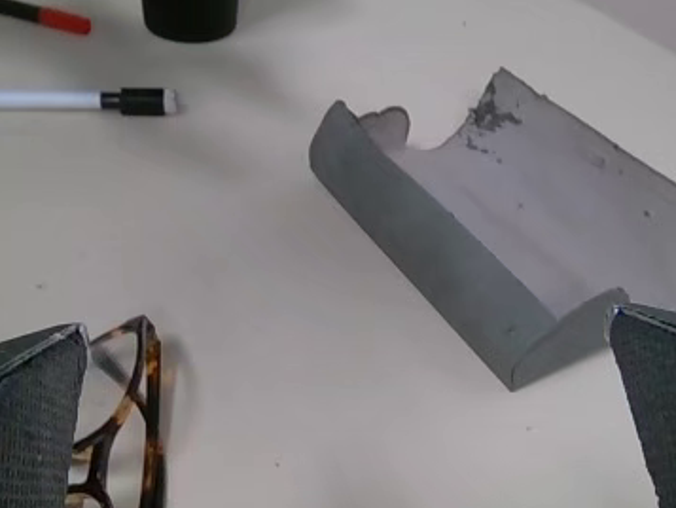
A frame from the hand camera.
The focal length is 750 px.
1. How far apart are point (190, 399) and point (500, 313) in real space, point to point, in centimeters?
Approximately 11.4 centimeters.
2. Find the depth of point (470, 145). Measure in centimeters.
Its depth is about 40.0 centimeters.
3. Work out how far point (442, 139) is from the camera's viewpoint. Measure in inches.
16.3 inches or so.
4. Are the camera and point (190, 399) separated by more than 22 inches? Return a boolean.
False
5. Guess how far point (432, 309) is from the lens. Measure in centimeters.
Point (432, 309) sits about 30.3 centimeters away.
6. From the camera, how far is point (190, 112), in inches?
15.8 inches from the camera.
